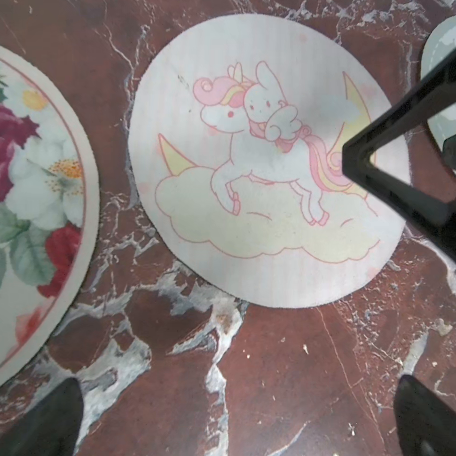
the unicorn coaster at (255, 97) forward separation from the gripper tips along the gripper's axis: 14.5 centimetres.
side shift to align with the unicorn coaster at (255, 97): 1.1 centimetres right.
